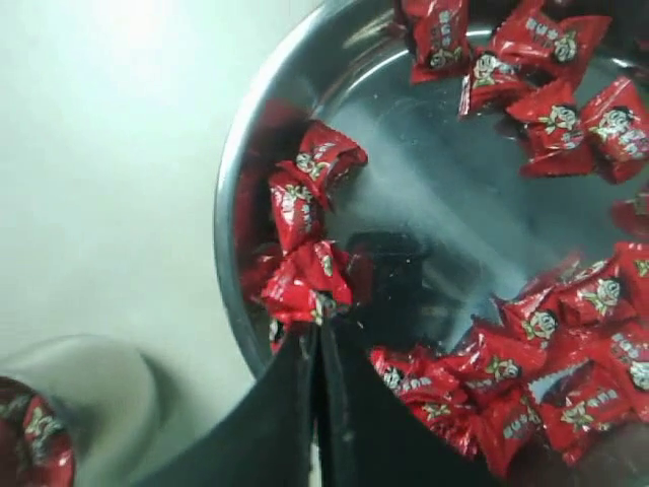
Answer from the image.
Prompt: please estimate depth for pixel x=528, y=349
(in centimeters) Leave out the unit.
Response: 20.9

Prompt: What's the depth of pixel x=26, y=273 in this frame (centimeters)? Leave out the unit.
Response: 26.6

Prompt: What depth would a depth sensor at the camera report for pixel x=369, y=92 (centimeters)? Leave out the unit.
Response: 23.9

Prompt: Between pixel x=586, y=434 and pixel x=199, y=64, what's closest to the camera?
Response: pixel x=586, y=434

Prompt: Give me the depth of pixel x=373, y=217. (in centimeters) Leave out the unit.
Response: 24.0

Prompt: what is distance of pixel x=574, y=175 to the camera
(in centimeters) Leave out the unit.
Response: 22.5

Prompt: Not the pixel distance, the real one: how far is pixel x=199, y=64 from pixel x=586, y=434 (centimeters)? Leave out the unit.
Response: 24.2

